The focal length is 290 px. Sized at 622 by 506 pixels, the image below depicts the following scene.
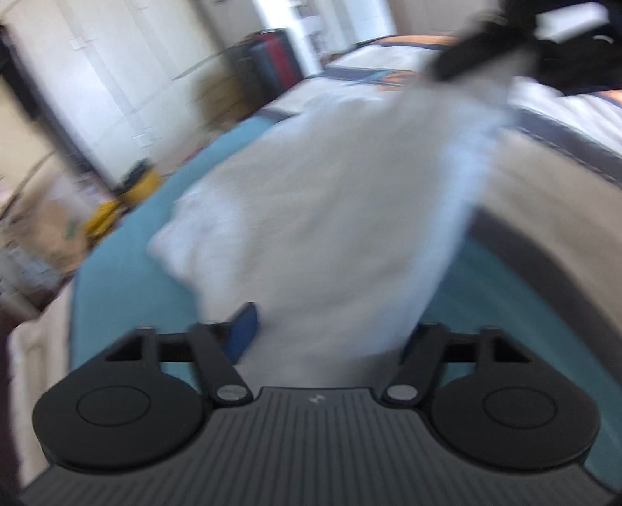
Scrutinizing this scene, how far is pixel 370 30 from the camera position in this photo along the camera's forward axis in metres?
2.259

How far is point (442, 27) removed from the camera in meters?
1.212

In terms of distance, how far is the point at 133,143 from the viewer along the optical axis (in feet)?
4.581

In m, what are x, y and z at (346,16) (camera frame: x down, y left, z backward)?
(-2.196, -0.296, -2.133)

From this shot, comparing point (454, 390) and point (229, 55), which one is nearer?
point (454, 390)

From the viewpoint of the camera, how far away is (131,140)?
1380 millimetres

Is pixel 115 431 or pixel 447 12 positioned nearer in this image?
pixel 115 431

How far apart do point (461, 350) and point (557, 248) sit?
15.2 centimetres

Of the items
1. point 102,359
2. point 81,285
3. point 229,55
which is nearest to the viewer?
point 102,359

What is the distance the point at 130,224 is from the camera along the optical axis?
484 mm

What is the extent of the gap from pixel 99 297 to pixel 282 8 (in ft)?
4.638

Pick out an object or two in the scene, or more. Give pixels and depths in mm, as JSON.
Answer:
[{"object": "bedcover", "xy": [116, 280], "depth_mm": 392}]

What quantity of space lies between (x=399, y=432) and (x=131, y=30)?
1.977 m

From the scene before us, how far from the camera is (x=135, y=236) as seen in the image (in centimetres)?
44.3

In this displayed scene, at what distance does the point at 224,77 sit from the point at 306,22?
2.171 feet

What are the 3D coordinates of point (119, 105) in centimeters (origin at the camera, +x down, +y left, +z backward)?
(-80.5, 113.7, -124.4)

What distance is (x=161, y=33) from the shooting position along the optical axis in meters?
1.215

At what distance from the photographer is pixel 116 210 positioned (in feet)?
4.455
